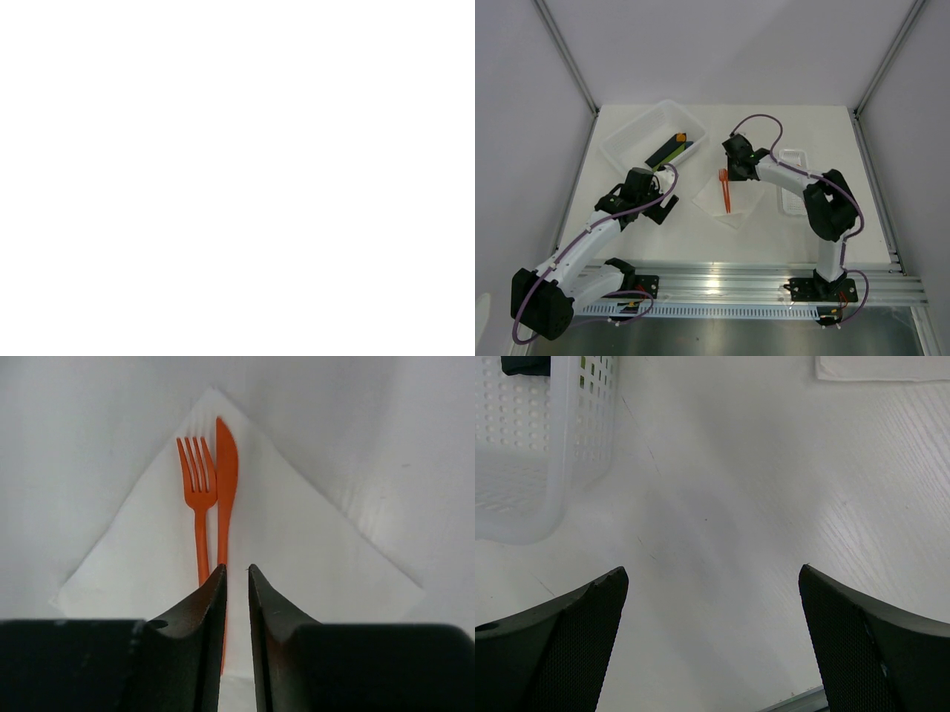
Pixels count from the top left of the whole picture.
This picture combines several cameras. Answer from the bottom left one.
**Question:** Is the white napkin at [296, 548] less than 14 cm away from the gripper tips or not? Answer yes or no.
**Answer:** Yes.

